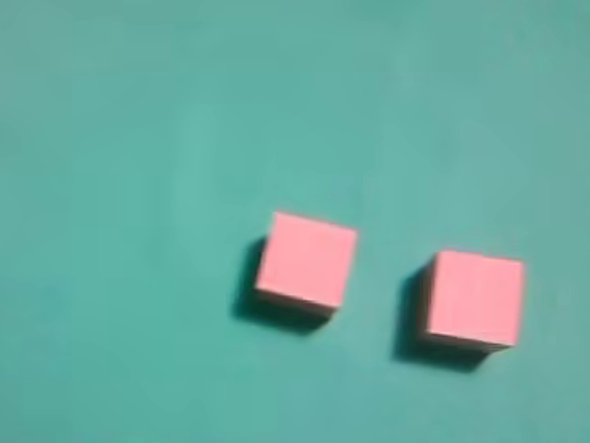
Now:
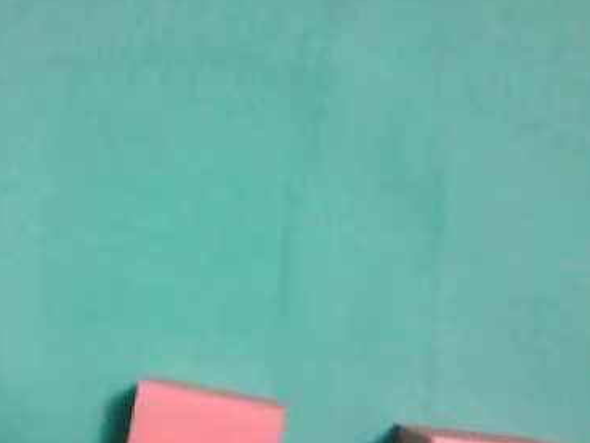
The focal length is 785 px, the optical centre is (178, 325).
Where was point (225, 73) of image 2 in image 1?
[337, 57]
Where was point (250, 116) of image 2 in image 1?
[351, 83]
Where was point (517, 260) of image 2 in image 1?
[509, 176]
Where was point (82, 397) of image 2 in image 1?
[235, 239]
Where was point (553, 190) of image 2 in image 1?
[534, 137]
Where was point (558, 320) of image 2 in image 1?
[532, 213]
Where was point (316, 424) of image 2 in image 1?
[378, 264]
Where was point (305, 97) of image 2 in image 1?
[385, 74]
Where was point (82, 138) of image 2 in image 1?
[247, 90]
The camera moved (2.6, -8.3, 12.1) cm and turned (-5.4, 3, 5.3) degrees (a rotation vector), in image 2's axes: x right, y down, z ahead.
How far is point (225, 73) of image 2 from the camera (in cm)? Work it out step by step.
Same point in image 1: (337, 57)
Lens distortion: small
Corrected for the turn = (337, 57) rotated by (5.4, -3, -5.3) degrees = (270, -38)
Parallax in y = -38 - 73 = -111 px
Pixels from centre = -38 - 325 = -363 px
Depth = (focal length * move down - pixels from centre * move ahead) / parallax = (785 * (-8.3) - (-363) * 12.1) / (-111) = (-6515.5 - (-4392.3)) / (-111) = -2123.2 / (-111) = 19.1 cm
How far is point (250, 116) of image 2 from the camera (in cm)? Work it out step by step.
Same point in image 1: (351, 83)
Lens distortion: small
Corrected for the turn = (351, 83) rotated by (5.4, -3, -5.3) degrees = (287, -12)
Parallax in y = -12 - 116 = -128 px
Pixels from centre = -12 - 325 = -337 px
Depth = (focal length * move down - pixels from centre * move ahead) / parallax = (785 * (-8.3) - (-337) * 12.1) / (-128) = (-6515.5 - (-4077.7)) / (-128) = -2437.8 / (-128) = 19.0 cm
